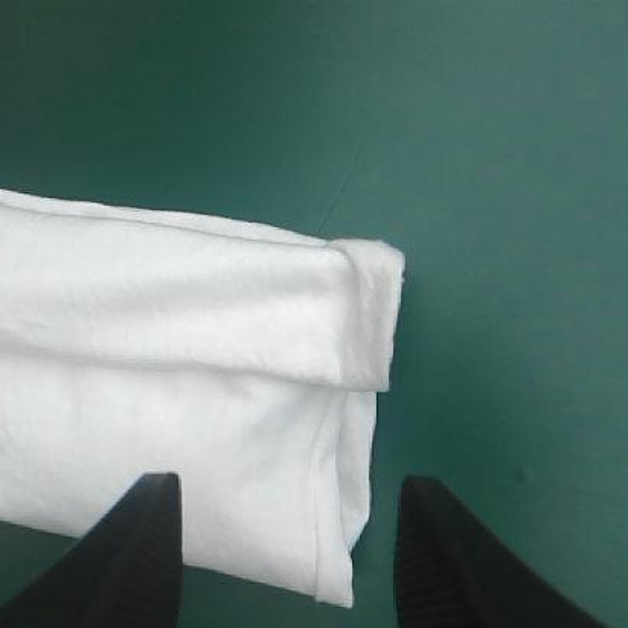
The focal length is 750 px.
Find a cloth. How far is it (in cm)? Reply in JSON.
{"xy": [9, 354], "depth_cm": 27.0}
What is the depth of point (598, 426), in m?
0.246
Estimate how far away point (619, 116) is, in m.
0.245
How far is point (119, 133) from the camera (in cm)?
28.1
